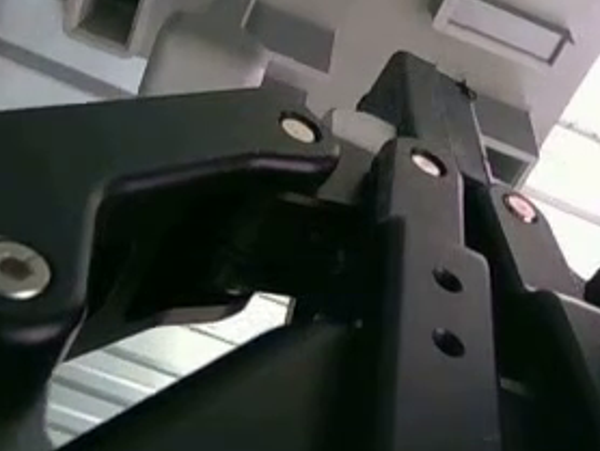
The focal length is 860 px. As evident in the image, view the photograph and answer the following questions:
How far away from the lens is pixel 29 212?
0.083 m

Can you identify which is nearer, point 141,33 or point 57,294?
point 57,294

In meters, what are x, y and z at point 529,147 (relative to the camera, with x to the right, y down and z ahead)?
(0.094, -0.032, 0.344)

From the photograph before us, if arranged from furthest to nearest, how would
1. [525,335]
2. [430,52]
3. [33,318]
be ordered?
[430,52]
[525,335]
[33,318]

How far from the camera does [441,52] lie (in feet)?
1.169

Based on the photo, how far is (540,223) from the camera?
0.130m

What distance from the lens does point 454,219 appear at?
0.112 m

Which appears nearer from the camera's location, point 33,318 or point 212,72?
point 33,318

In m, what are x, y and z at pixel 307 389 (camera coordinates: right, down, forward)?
(0.001, 0.016, 0.085)

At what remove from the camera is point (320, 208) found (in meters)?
0.117

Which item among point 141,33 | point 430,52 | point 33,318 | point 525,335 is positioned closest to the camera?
point 33,318

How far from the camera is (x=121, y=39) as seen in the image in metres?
0.332

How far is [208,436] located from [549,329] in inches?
1.76

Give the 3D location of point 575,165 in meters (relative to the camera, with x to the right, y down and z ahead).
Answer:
(0.130, -0.028, 0.394)

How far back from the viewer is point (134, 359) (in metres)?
0.483

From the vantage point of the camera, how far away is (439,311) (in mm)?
91

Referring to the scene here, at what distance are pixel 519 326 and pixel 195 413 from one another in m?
0.047

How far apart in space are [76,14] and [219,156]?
0.800 ft

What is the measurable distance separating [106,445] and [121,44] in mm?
279

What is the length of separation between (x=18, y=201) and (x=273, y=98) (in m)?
0.048

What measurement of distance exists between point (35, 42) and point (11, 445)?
334mm

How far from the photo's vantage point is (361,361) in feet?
0.292

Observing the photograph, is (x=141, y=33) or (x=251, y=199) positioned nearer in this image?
(x=251, y=199)
